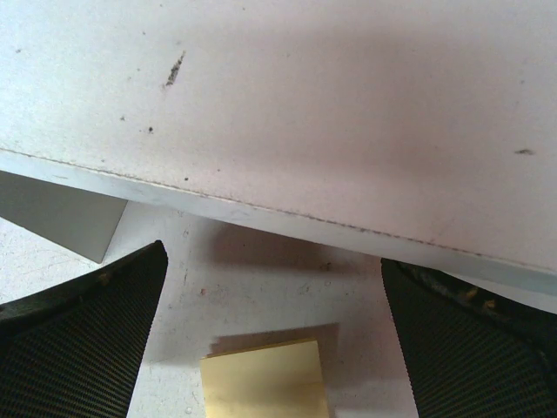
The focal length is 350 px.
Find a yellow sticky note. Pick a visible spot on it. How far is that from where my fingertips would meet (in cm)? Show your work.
Where the fingertips would meet: at (273, 252), depth ≈ 14.9 cm
Yellow sticky note: at (271, 380), depth ≈ 14.8 cm
Forward = object depth − fingertip depth = 14.8 − 14.9 = -0.1 cm
Right of the fingertips ≈ -0.1 cm
Down from the fingertips ≈ 5.5 cm
Straight-line distance = √(forward² + right² + down²) = √((-0.1)² + (-0.1)² + 5.5²) = 5.5 cm
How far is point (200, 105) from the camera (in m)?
0.063
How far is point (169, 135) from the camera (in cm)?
6.1
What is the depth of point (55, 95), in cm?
6.4
